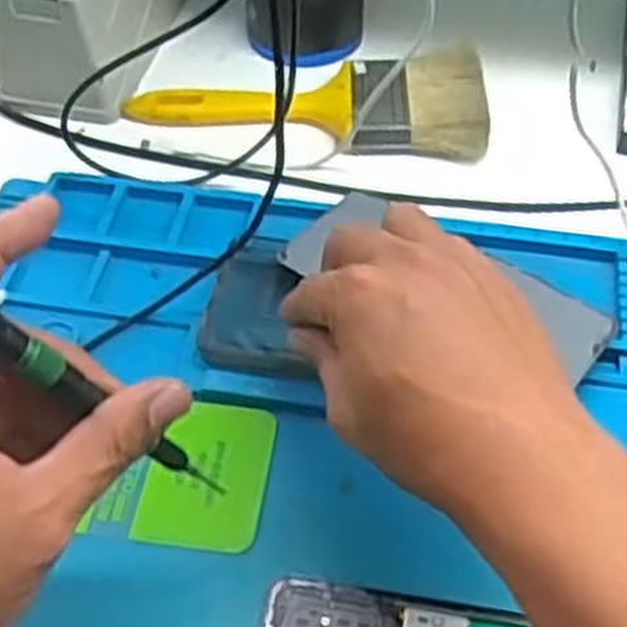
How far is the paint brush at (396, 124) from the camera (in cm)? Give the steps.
Opposite edges: (123, 103), (488, 103)
True size across the view ≈ 22.5 cm
Apparent size = 488 - 123 = 365 px
Focal length ≈ 1010 px
Depth = focal length * true size / apparent size = 1010 * 22.5 / 365 = 62.3 cm
